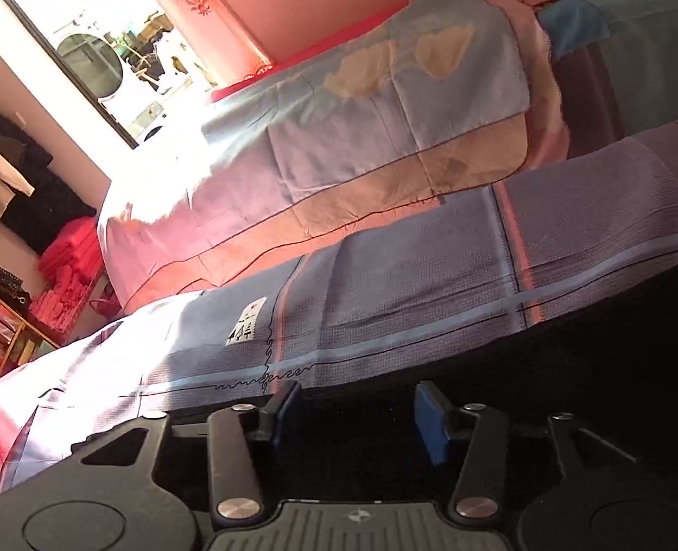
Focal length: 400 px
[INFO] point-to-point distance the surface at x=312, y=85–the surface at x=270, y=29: 66.4 centimeters
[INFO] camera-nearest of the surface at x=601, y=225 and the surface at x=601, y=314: the surface at x=601, y=314
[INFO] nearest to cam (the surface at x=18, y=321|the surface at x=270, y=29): the surface at x=270, y=29
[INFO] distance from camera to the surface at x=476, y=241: 23.6 centimeters
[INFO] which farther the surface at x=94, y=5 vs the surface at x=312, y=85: the surface at x=94, y=5
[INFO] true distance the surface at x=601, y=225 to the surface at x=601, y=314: 6.3 centimeters
